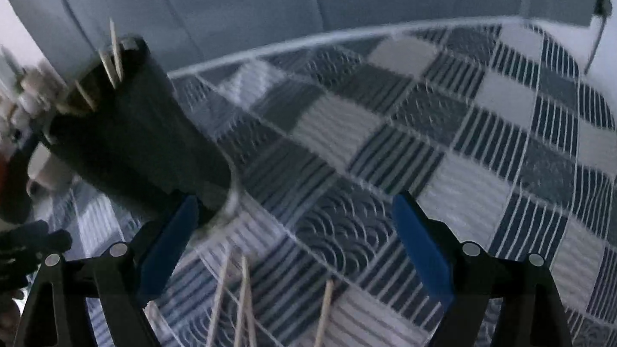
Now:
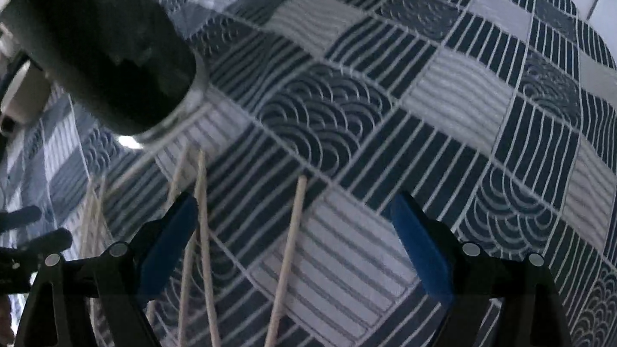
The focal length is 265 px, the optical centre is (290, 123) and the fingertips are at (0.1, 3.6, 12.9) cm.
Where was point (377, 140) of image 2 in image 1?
[389, 250]
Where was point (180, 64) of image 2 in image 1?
[218, 179]
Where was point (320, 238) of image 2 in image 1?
[344, 325]
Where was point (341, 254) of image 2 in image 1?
[360, 337]
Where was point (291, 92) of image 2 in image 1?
[320, 209]
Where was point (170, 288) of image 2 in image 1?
out of view
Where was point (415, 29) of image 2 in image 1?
[426, 134]
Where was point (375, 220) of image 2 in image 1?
[386, 311]
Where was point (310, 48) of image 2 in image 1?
[333, 161]
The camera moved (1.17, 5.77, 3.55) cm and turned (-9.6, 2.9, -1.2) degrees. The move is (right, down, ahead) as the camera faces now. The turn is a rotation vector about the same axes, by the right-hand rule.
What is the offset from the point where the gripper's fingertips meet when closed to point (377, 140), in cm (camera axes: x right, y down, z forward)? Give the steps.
Match in image 1: (389, 250)
Lens distortion: too large to triangulate
Depth by eye: about 16.2 cm
Right of the camera: about 5.5 cm
Down from the camera: about 1.0 cm
From the fingertips = (right, down, depth) - fingertips = (5.5, 1.0, 16.2) - (0.1, 3.6, 12.9) = (5.4, -2.6, 3.3) cm
If I closed now, would that point be between the fingertips? no
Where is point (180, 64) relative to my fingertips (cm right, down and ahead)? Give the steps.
Match in image 1: (218, 179)
Lens distortion: too large to triangulate
Depth by eye: about 18.9 cm
Right of the camera: about -8.5 cm
Down from the camera: about -4.6 cm
From the fingertips = (right, down, depth) - fingertips = (-8.5, -4.6, 18.9) - (0.1, 3.6, 12.9) = (-8.6, -8.2, 6.0) cm
If I closed now, would that point be between the fingertips? no
